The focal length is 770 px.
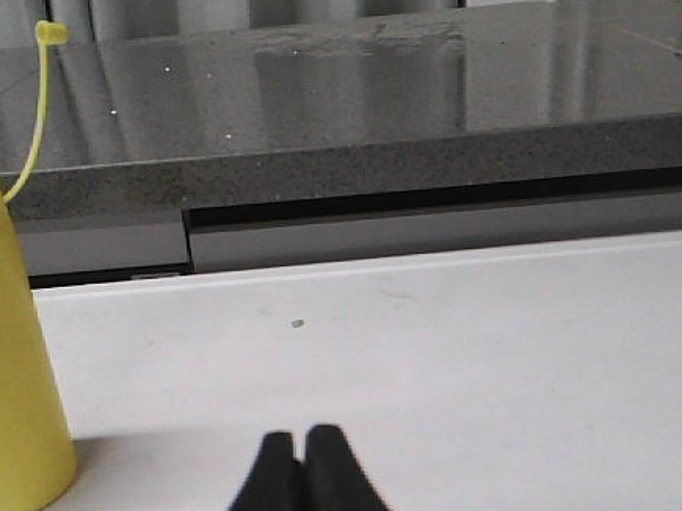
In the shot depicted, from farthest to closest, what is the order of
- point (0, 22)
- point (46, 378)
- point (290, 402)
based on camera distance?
point (0, 22)
point (290, 402)
point (46, 378)

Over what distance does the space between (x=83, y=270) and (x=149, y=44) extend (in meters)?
0.541

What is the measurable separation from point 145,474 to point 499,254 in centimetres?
32.3

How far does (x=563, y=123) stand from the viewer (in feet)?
1.880

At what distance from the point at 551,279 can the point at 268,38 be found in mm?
604

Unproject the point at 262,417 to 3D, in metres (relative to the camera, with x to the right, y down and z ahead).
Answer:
(-0.044, 0.091, 0.429)

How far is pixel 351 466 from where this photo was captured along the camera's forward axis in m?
0.100

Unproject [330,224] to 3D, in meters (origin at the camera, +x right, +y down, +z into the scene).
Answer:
(-0.009, -0.024, 0.605)

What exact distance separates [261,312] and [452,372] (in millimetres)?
149

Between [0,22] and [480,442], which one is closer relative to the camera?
[480,442]

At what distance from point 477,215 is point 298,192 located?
0.143 metres

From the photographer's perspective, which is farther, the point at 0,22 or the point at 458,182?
the point at 0,22

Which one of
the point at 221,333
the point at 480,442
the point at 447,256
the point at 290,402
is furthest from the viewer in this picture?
the point at 447,256

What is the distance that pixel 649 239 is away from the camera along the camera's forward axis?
603 millimetres

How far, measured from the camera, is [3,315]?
0.326 m

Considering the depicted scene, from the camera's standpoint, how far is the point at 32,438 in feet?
1.157

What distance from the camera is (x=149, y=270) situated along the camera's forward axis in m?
0.611

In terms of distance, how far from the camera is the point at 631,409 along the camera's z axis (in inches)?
16.40

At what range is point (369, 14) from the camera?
116.5cm

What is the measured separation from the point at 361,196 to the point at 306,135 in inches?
2.63

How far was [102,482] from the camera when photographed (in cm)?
38.5

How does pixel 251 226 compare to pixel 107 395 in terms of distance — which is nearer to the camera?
pixel 107 395

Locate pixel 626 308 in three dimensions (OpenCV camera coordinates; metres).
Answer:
(0.184, 0.034, 0.512)
